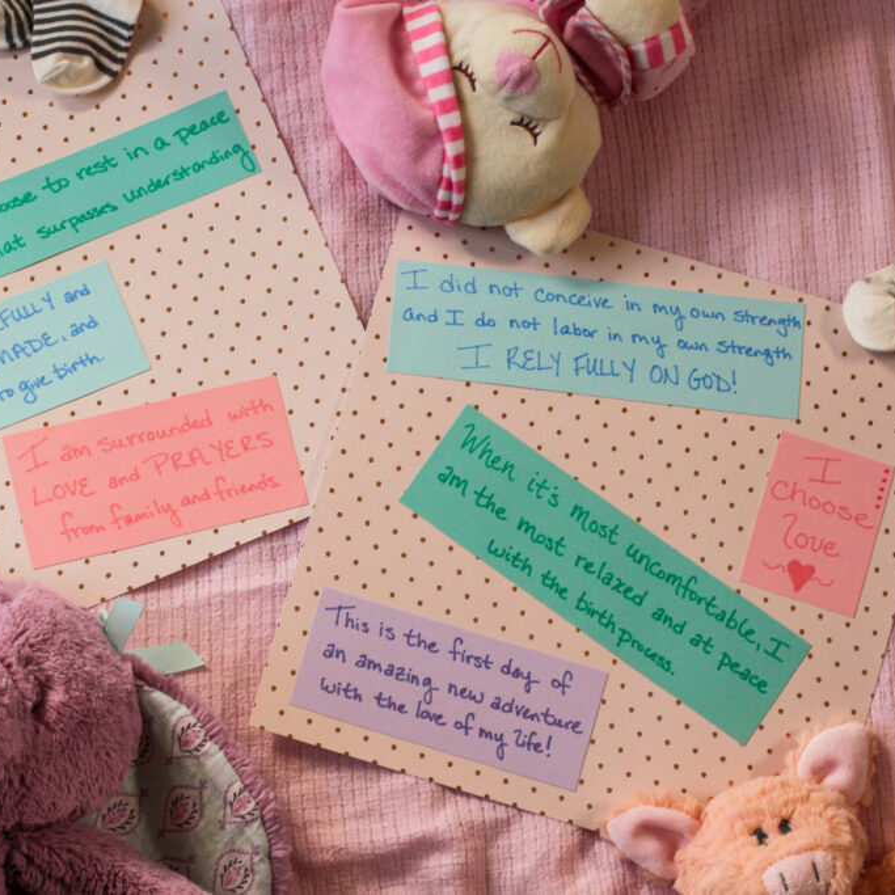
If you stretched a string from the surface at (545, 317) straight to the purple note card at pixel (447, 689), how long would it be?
20.9cm
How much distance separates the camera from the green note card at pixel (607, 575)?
77.2cm
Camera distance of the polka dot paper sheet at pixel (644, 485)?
77.5cm
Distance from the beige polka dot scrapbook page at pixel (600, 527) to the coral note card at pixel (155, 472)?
24.3cm
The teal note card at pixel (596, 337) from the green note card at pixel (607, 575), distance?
13.0cm
